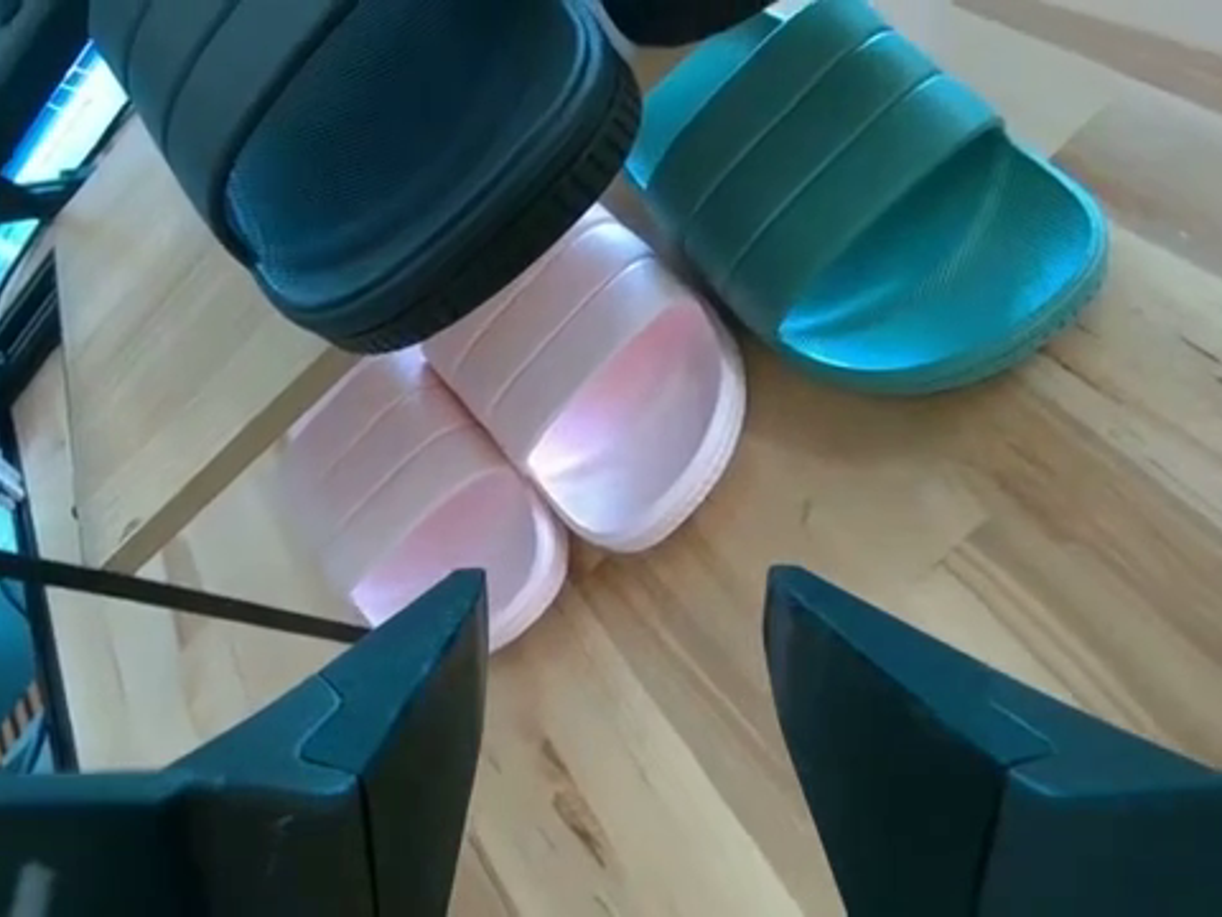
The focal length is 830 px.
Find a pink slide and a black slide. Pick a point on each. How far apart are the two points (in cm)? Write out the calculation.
Pink slide: pixel (589, 365), depth ~ 30.0 cm
Black slide: pixel (393, 136), depth ~ 17.0 cm
Difference across the image ~ 5.6 cm
Depth difference = 30.0 - 17.0 = 13.0 cm
Straight-line distance = sqrt(difference across the image**2 + depth difference**2) = sqrt(5.6**2 + 13.0**2) = 14.2 cm
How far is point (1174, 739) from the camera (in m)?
0.22
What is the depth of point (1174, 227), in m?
0.26
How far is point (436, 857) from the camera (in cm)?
7.8
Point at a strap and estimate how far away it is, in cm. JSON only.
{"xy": [940, 115], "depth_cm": 25.4}
